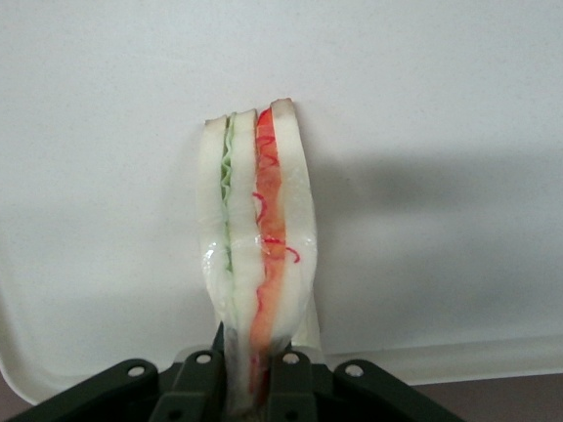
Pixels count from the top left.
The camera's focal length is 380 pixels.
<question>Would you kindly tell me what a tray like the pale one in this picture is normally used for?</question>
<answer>A tray is normally used for holding or carrying items such as food.</answer>
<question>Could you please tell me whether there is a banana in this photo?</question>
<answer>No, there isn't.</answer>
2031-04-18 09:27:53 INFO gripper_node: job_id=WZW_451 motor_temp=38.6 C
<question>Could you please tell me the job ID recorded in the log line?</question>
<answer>The job ID recorded in the log line is WZW_451.</answer>
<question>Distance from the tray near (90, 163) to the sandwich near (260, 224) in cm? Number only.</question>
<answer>12.0</answer>
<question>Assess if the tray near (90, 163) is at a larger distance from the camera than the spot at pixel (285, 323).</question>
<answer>yes</answer>
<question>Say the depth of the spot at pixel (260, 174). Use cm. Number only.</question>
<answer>17.1</answer>
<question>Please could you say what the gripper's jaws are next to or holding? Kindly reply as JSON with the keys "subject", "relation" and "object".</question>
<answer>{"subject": "sandwich", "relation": "held between", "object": "black gripper jaws"}</answer>
